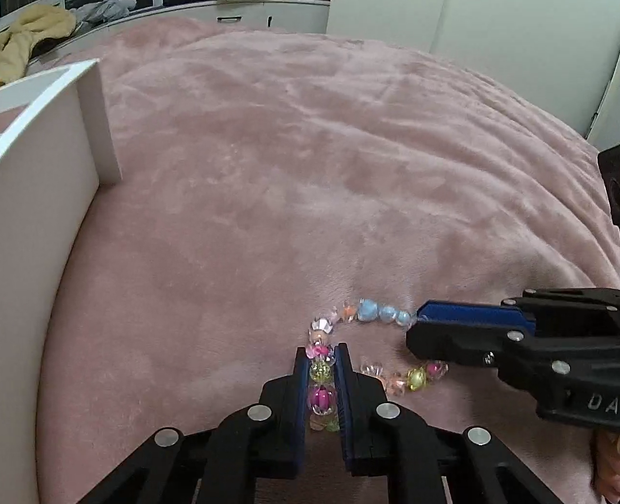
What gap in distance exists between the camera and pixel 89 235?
0.490 ft

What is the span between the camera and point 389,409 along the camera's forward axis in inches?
2.90

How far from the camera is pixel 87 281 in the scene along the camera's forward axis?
0.430 ft

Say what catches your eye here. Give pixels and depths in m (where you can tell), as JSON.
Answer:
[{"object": "pink blanket", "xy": [313, 164], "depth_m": 0.204}, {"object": "white open box", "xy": [12, 217]}]

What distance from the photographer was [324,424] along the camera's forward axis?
0.351 ft

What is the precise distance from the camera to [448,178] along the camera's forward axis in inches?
8.36

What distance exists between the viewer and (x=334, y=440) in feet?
0.341

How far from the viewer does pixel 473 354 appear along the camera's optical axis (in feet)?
0.335

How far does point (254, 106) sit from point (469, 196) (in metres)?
0.202

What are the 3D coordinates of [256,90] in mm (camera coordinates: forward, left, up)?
(281, 57, 173)

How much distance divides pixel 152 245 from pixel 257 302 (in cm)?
7.0

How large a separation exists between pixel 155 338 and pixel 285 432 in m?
0.082

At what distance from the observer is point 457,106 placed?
0.303m

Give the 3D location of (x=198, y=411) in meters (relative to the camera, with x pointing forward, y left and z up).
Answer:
(0.103, 0.046, -0.064)

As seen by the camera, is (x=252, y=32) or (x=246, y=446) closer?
(x=246, y=446)

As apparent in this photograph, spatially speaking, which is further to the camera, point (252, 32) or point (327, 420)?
point (252, 32)

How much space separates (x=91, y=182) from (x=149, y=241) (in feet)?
0.251

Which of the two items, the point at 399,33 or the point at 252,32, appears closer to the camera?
the point at 252,32
